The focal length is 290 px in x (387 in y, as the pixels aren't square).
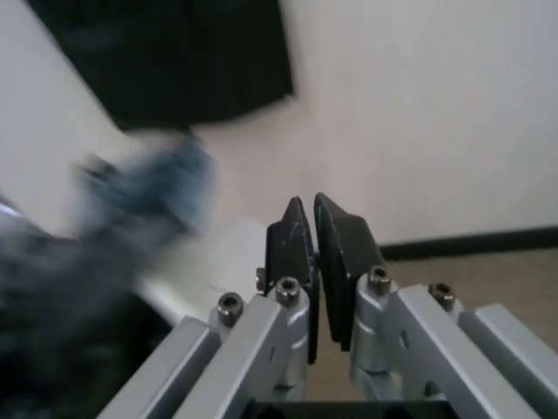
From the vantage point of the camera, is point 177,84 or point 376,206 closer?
point 177,84

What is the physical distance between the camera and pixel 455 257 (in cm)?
61.8

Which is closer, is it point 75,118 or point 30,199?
point 75,118

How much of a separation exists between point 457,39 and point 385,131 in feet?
0.414

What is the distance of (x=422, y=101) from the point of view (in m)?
0.398

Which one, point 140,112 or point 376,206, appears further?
point 376,206

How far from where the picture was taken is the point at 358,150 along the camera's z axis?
46.6 cm

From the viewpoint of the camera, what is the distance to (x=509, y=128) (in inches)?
16.18

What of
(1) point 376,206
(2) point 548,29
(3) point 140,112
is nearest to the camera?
(2) point 548,29

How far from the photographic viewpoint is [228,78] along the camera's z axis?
1.223 ft

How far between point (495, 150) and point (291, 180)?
324 mm

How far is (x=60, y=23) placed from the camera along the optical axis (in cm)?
34.7

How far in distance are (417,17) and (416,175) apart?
0.212 meters

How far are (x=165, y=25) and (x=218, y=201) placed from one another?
29.5 cm

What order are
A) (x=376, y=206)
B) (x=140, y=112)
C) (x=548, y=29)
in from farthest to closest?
(x=376, y=206)
(x=140, y=112)
(x=548, y=29)

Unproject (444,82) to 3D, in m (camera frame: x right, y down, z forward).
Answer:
(0.220, -0.127, 0.378)

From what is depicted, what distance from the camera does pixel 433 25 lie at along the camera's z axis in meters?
0.335

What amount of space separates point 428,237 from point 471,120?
0.747ft

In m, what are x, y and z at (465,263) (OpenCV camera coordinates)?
(0.406, 0.088, 0.619)

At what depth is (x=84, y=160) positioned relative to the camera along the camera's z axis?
543 millimetres

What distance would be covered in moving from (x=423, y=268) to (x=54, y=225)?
0.888 m

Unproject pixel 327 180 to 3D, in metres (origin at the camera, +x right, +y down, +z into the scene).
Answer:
(0.088, -0.039, 0.517)

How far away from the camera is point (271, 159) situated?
0.496m
